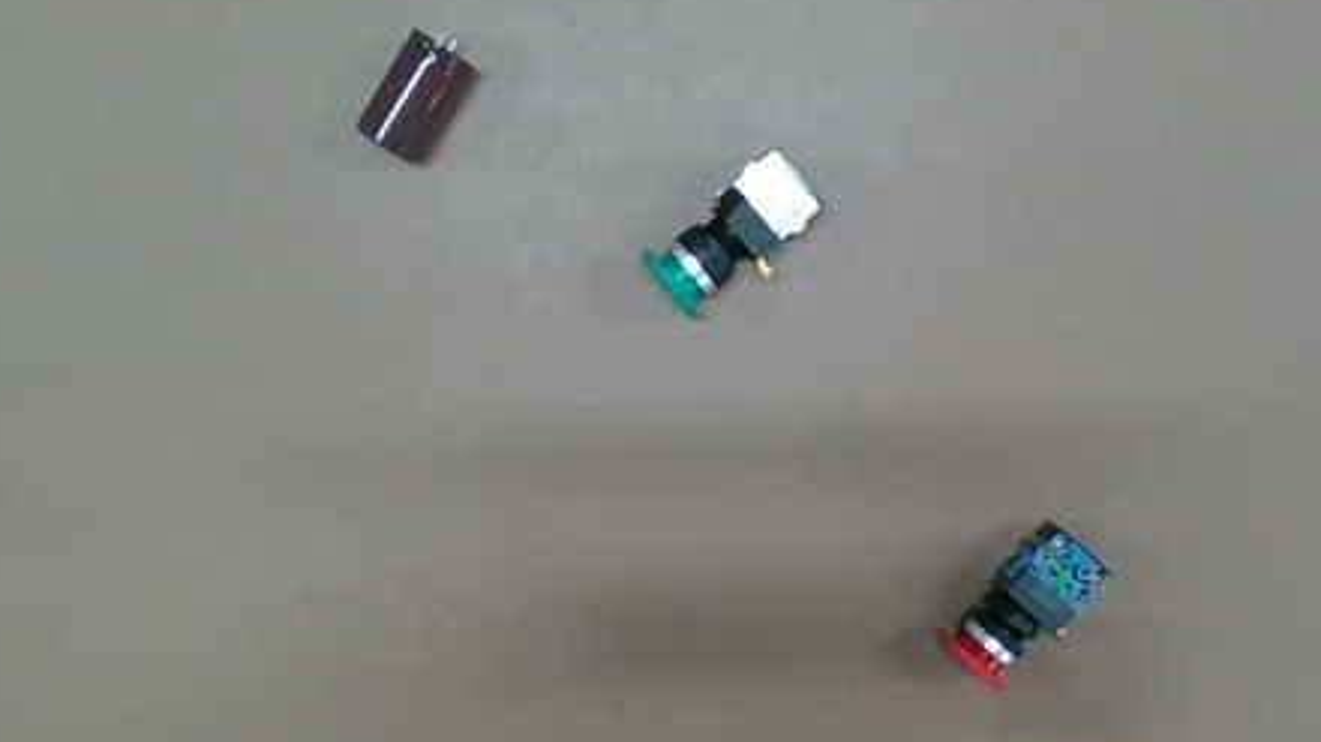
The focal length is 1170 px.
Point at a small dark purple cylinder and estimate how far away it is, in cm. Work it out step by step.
Location: (430, 76)
Endpoints: (388, 147), (448, 43)
Size in the image = √((448 - 388)² + (147 - 43)²) = 120 px
True size ≈ 5.2 cm
Distance = focal length × true size / size in the image = 1170 × 5.2 / 120 = 50.7 cm
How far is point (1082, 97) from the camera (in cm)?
52.9
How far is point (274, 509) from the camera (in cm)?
55.8
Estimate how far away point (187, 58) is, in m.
0.522
